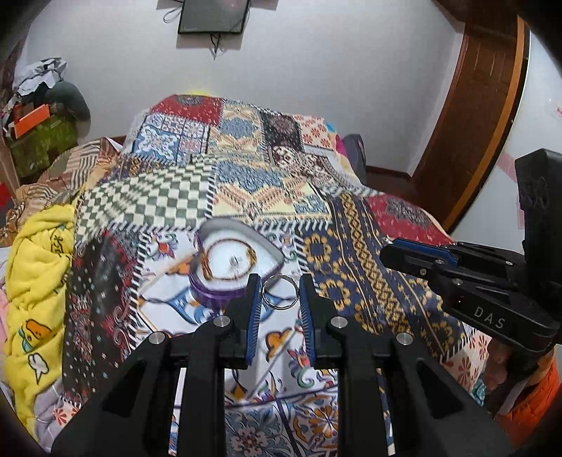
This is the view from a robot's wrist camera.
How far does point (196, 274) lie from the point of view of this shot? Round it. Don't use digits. Seven inches
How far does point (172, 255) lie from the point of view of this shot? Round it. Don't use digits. Nine inches
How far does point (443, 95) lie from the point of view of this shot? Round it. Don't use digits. Fifty-three inches
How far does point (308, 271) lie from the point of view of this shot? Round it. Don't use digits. Ten inches
